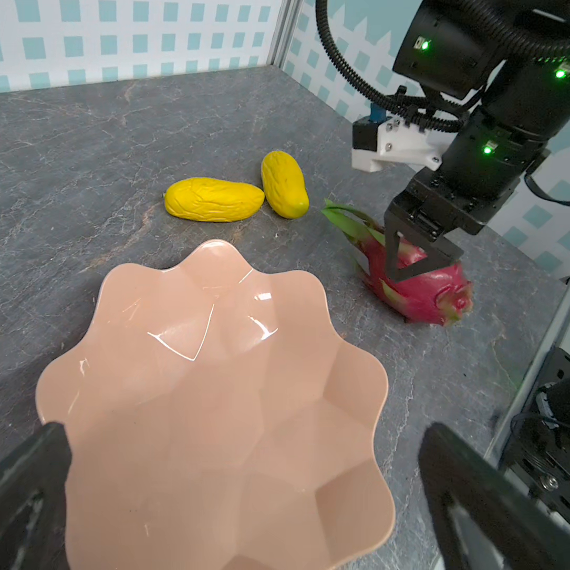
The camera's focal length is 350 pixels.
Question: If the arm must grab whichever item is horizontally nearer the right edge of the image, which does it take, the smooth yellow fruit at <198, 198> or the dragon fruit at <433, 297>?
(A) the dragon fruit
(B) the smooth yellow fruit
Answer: A

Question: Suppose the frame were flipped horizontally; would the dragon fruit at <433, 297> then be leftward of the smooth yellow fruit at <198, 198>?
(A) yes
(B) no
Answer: A

